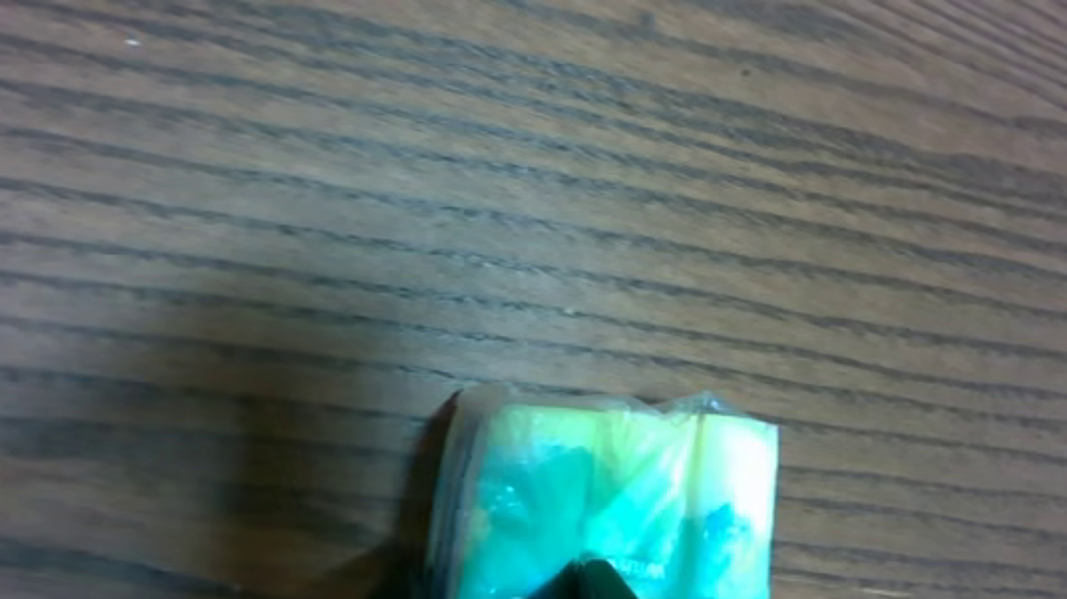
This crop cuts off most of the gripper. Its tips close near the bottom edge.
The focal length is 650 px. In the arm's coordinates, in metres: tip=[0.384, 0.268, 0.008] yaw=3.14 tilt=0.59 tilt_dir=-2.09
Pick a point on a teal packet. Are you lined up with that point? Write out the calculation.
Teal packet: at (622, 480)
Where the gripper would land: (520, 592)
Error right in the image: about 0.012 m
Error up in the image: about 0.017 m
Image right, in the arm's axes = (cos(yaw), sin(yaw)) = (cos(3.14), sin(3.14)) = (-1.000, 0.002)
Image up, in the arm's axes = (-sin(yaw), cos(yaw)) = (-0.002, -1.000)
Move = error right * image right + error up * image up = 0.012 * (-1.000, 0.002) + 0.017 * (-0.002, -1.000) = (-0.012, -0.017) m
New position = tip + move = (0.384, 0.268) + (-0.012, -0.017) = (0.372, 0.251) m
Length of the move = sqrt((-0.012)^2 + (-0.017)^2) = 0.021 m
Lined up (within 0.02 m)? 0.021 >= 0.02, so no
